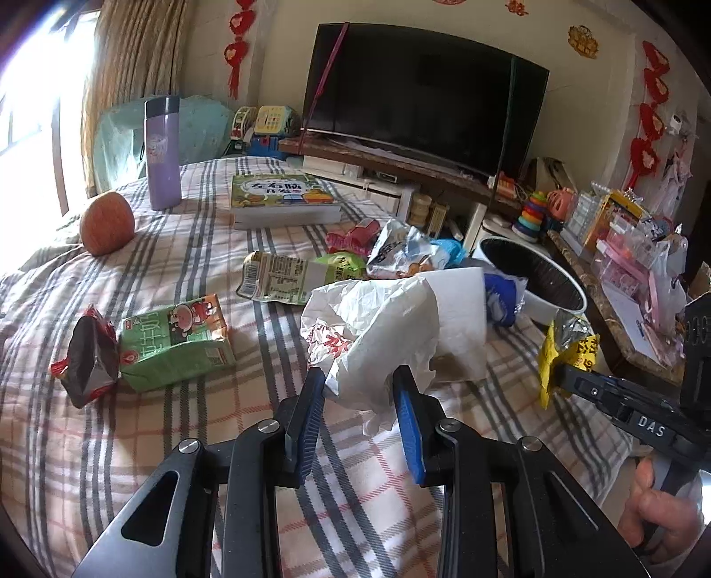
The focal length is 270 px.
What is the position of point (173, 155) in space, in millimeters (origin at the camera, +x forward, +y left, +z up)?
(323, 300, 239)

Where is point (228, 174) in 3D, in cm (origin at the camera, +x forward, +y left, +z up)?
(52.6, 29.7, 29.3)

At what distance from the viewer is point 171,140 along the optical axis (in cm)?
30.1

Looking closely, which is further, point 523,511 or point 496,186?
point 496,186

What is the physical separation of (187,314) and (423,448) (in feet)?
0.635

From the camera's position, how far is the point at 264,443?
6.7 centimetres

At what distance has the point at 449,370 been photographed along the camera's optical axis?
174 mm

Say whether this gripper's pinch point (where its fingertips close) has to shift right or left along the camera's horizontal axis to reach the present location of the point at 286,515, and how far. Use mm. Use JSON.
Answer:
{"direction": "left", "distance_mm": 42}

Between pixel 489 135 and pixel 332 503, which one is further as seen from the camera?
pixel 489 135

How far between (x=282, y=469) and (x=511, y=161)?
147.9 cm

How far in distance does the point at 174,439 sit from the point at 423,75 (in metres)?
1.476

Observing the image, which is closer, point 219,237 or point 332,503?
point 332,503

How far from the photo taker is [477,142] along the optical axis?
1.074m

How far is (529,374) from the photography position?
0.767ft

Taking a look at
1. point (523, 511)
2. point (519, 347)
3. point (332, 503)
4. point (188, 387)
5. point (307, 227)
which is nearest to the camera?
point (523, 511)

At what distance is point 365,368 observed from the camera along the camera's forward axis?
10.3 cm

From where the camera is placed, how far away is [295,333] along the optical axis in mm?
227

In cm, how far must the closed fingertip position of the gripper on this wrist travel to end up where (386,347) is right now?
3.1

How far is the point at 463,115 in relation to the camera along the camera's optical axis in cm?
101.5

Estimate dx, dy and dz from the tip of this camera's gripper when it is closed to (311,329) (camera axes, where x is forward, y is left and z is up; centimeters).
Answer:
(1.0, 2.5, 2.2)

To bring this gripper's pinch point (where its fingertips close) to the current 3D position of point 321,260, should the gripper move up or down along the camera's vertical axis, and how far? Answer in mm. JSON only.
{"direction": "up", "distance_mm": 79}

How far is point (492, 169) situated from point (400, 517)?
1418 mm

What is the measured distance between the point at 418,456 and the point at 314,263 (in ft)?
0.700

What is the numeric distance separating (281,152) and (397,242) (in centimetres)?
128.6

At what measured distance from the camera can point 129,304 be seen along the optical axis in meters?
0.212

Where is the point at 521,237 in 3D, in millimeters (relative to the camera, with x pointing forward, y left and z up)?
(1134, -762, 319)

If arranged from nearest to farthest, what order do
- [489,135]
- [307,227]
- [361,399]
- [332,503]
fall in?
[361,399]
[332,503]
[307,227]
[489,135]
